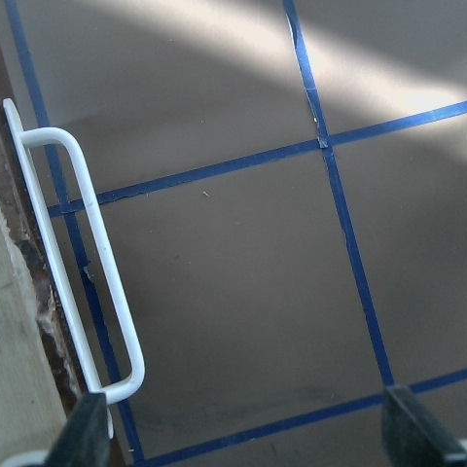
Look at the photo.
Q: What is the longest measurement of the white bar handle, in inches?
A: 6.3 inches
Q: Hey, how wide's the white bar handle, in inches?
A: 1.3 inches
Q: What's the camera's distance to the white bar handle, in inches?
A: 9.9 inches
